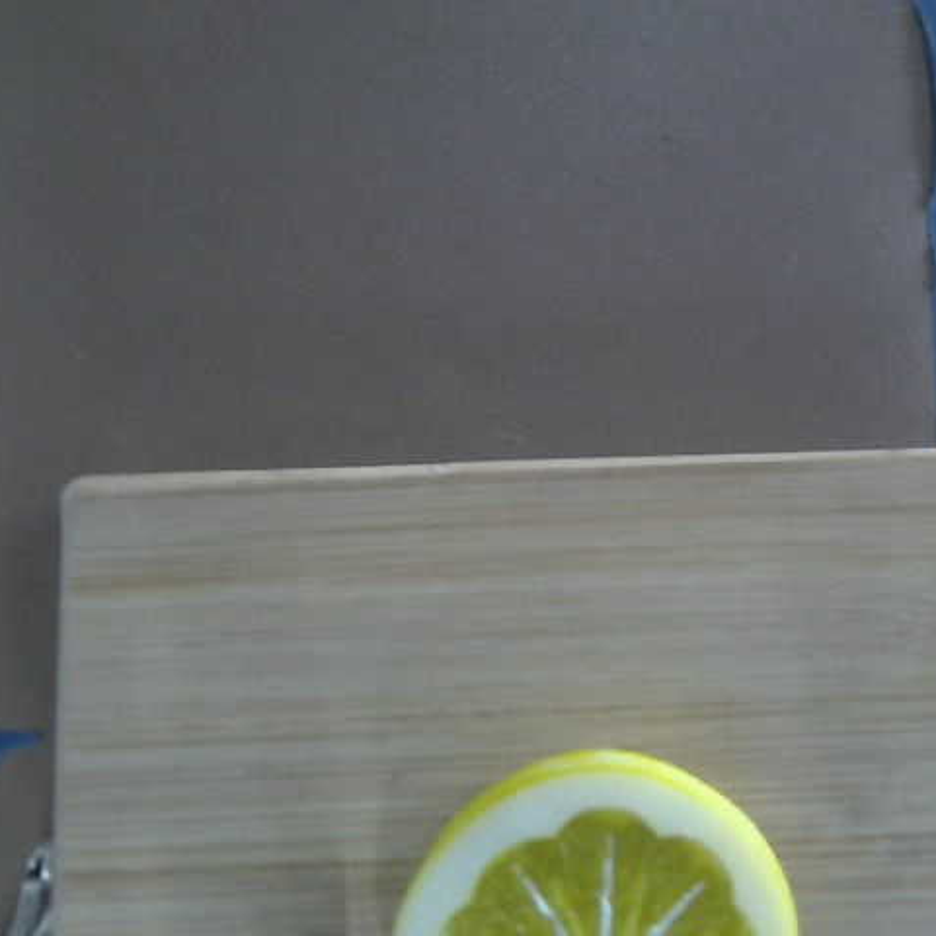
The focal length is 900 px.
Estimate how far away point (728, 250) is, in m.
0.179
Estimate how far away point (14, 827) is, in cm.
16.6
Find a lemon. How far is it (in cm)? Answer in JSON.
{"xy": [593, 843], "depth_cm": 13.3}
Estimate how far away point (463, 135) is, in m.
0.180
